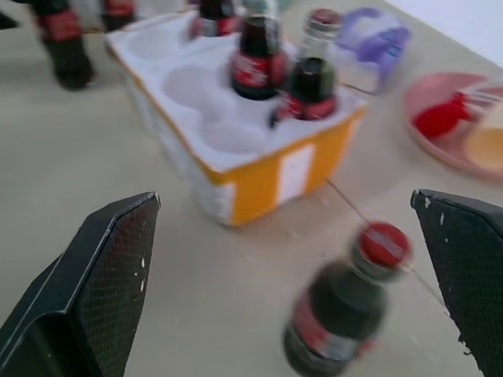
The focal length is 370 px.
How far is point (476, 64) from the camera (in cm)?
59.1
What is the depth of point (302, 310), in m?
0.256
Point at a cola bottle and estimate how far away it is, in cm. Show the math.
Position in the image: (56, 20)
Edge pixels: (42, 41), (81, 28)
Size in the image = √((81 - 42)² + (41 - 28)²) = 41 px
Real size ≈ 5.0 cm
Depth = focal length × real size / size in the image = 370 × 5.0 / 41 = 45.1 cm
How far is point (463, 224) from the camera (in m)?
0.079
